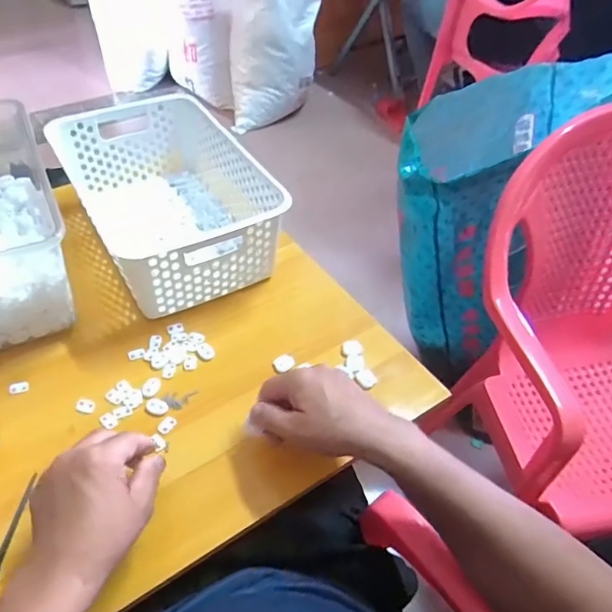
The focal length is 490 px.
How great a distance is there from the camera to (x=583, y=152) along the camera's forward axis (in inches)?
26.54

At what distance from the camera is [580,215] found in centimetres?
74.8

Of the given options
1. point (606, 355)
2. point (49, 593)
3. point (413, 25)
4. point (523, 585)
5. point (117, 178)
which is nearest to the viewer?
point (49, 593)

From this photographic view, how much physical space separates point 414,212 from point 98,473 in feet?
2.10

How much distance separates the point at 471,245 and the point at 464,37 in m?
1.14

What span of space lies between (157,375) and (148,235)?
224 mm

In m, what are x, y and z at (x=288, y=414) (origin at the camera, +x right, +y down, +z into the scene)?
(-0.015, 0.093, 0.405)

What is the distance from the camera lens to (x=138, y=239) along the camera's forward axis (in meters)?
0.65

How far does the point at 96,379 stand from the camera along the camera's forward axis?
50.6cm

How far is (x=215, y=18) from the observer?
1828mm

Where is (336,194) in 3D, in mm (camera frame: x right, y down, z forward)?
(100, -367, 1707)

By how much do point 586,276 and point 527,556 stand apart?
0.59 meters

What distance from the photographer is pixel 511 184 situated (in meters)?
0.64

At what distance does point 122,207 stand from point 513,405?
0.66 metres

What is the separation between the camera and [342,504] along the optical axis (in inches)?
19.60

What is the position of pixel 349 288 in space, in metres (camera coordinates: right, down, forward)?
(0.157, -0.057, 1.810)

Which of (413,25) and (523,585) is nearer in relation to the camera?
(523,585)

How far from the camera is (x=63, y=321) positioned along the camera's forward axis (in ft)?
1.71

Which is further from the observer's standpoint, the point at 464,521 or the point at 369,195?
the point at 369,195

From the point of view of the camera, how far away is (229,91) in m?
2.01

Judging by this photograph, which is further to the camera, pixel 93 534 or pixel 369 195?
pixel 369 195

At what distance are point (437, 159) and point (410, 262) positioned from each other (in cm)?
20.8

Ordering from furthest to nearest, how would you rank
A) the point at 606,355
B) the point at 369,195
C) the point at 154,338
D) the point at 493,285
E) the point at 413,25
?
the point at 413,25
the point at 369,195
the point at 606,355
the point at 493,285
the point at 154,338
